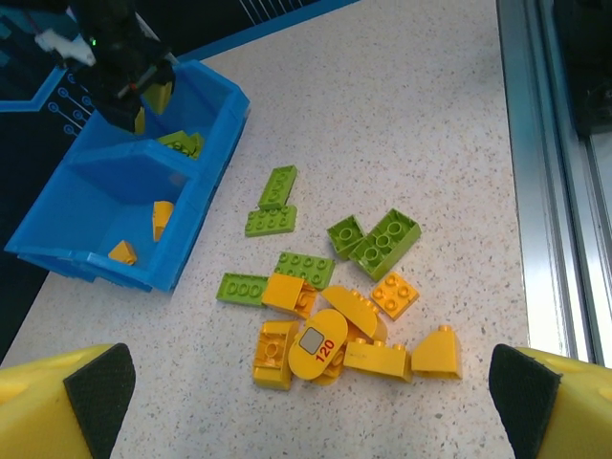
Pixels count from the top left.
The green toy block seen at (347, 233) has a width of 3 cm.
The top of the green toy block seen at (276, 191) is 2 cm above the tabletop.
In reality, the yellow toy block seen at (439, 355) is 3 cm wide.
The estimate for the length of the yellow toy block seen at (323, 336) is 6 cm.
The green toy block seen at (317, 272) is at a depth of 37 cm.
